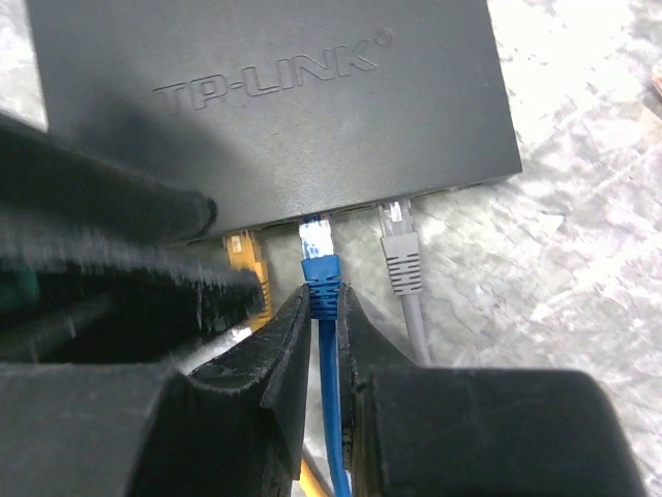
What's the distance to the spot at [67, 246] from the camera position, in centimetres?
Around 6.7 centimetres.
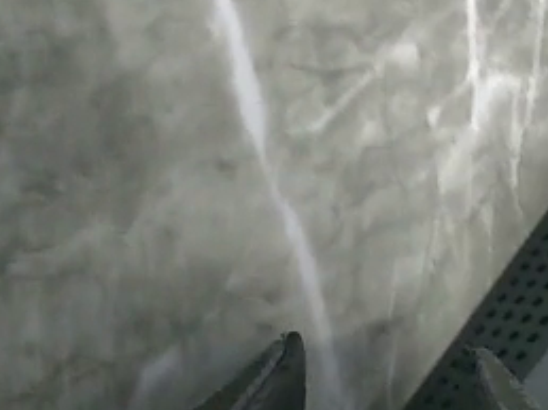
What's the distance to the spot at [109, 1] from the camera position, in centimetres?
Around 13.8 centimetres.
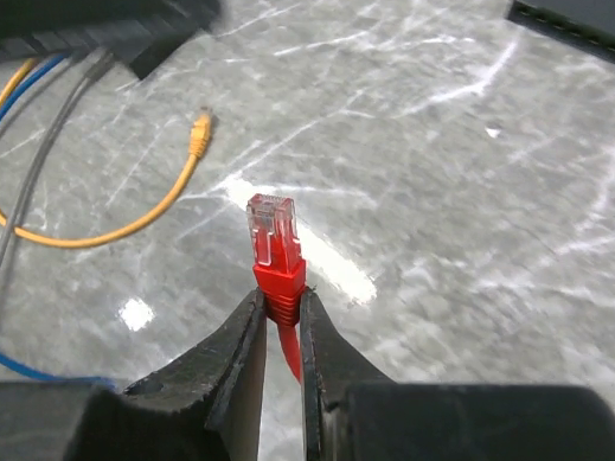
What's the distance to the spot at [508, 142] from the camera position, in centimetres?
Around 36.5 centimetres.
